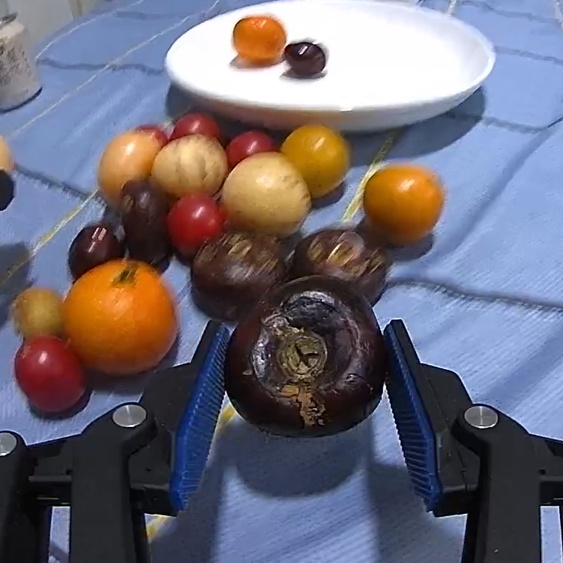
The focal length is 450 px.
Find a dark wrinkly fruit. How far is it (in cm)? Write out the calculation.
Location: (339, 253)
Opposite edges: (297, 244), (387, 275)
Span in pixels = √((387 − 297)² + (275 − 244)²) = 95 px
Actual span ≈ 4.0 cm
Depth = focal length × actual span / span in pixels = 450 × 4.0 / 95 = 18.9 cm
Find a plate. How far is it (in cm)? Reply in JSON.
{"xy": [403, 64], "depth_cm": 35.5}
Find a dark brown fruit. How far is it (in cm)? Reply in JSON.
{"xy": [306, 352], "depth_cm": 11.1}
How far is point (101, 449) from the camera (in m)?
0.06
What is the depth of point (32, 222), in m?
0.24
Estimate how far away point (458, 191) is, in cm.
23.9
